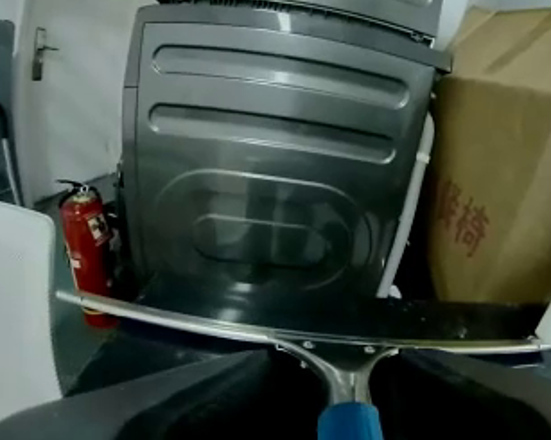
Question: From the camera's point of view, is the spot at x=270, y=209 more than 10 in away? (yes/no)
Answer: yes

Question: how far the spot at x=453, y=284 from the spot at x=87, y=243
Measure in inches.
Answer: 37.2 in

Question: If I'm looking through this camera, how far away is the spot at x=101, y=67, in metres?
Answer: 2.040 m

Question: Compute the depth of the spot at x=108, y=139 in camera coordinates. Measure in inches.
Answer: 95.1 in

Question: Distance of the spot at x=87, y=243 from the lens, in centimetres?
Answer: 75.3 cm

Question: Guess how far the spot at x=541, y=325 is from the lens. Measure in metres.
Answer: 0.168 m

